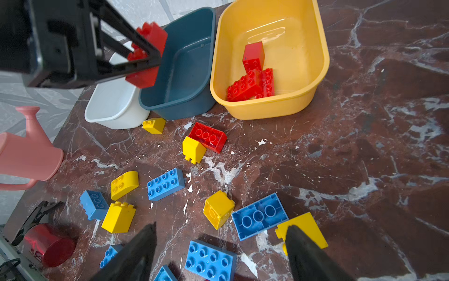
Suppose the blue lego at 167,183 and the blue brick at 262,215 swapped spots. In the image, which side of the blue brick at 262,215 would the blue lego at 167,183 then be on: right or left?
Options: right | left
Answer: right
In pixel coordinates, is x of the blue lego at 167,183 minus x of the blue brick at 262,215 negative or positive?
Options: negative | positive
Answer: negative
